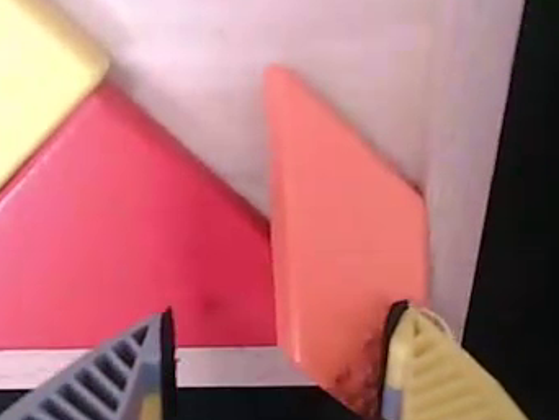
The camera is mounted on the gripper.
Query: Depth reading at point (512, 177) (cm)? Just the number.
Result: 13.0
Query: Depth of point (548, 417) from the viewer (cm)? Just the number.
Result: 15.4
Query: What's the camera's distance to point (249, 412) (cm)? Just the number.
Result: 15.0
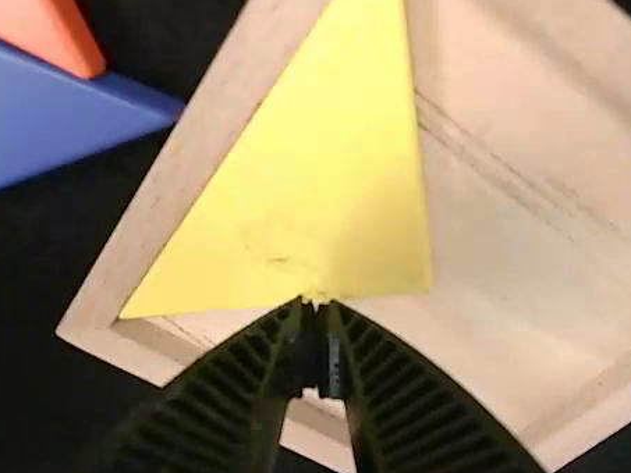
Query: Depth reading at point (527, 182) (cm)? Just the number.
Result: 12.6
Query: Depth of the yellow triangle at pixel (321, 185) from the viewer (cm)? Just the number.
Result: 12.7
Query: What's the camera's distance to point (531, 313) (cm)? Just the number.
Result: 14.4
